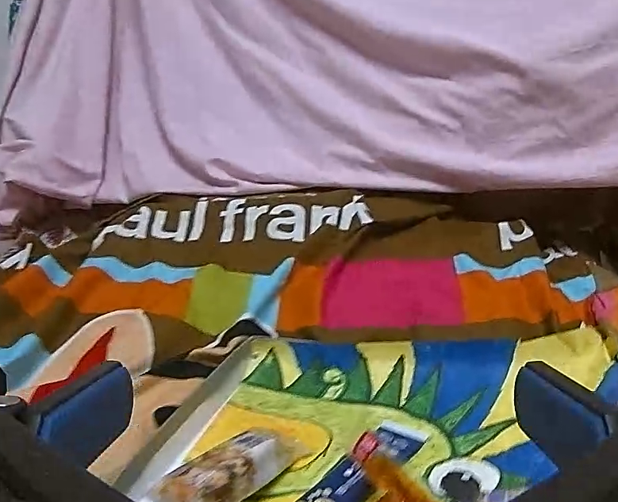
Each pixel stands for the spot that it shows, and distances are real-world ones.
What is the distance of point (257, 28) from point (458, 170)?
381mm

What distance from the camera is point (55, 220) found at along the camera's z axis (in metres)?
0.940

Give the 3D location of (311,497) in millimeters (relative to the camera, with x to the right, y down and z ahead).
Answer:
(1, 177, 399)

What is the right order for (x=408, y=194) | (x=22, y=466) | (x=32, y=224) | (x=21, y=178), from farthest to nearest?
(x=32, y=224) > (x=21, y=178) > (x=408, y=194) > (x=22, y=466)

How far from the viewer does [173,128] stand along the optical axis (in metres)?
0.866

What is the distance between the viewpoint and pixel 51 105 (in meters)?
0.895

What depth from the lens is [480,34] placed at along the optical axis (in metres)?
0.653

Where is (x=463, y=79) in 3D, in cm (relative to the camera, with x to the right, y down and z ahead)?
(18.5, -20.4, 67.3)

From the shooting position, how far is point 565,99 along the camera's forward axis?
24.26 inches

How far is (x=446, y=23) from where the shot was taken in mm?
676

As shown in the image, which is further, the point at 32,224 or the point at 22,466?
the point at 32,224

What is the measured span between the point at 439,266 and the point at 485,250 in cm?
6.3

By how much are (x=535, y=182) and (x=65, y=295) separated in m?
0.542

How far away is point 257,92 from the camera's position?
2.714 ft

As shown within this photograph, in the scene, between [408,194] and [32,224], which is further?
[32,224]

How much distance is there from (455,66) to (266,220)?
29.5 centimetres

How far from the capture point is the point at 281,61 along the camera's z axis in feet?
2.675

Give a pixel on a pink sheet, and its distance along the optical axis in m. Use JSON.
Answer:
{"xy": [436, 11], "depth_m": 0.685}
